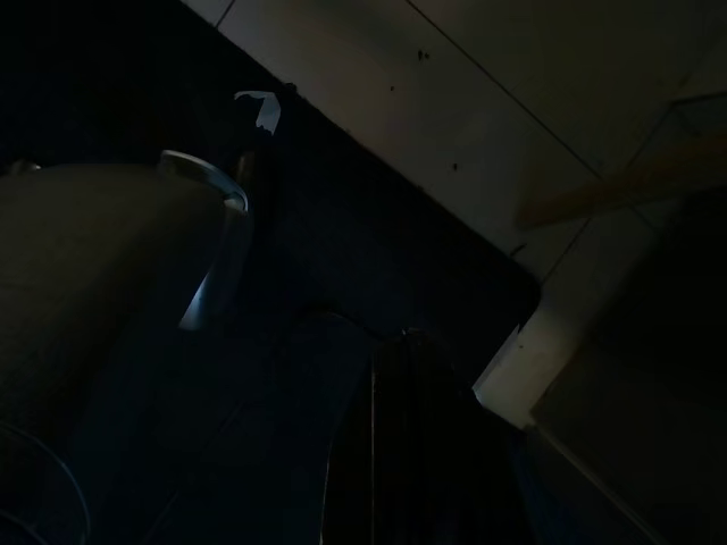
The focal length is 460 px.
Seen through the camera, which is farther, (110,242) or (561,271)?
(561,271)

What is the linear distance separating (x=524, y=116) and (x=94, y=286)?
23.40 inches

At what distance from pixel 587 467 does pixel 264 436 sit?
402 millimetres

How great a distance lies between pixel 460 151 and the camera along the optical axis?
604 mm

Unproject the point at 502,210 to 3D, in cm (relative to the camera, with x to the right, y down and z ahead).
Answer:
(18.8, -7.6, 62.1)

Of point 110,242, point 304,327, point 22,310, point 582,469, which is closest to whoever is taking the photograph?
point 22,310

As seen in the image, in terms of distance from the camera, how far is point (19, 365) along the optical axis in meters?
0.09

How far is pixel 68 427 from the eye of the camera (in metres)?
0.10

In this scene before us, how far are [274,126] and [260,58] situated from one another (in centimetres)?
8.3

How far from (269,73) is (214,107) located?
8.1 centimetres

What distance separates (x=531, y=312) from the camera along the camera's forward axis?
0.65 metres

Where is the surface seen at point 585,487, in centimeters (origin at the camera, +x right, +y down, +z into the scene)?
(23.7, 23.5, 49.0)

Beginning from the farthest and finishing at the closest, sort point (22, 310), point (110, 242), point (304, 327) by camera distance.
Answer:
point (304, 327), point (110, 242), point (22, 310)

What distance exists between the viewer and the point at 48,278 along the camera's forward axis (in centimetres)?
11.1

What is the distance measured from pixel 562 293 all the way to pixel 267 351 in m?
0.42

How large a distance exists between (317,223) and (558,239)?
0.33 m

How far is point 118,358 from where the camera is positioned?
0.382 feet

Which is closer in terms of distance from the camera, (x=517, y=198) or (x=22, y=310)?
(x=22, y=310)

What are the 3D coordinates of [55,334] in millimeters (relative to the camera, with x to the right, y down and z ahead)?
(-69, 15, 103)

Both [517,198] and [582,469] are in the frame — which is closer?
[582,469]

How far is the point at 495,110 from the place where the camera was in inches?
23.55

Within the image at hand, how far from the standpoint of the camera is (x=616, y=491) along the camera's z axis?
0.45 meters

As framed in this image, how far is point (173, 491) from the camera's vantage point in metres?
0.63
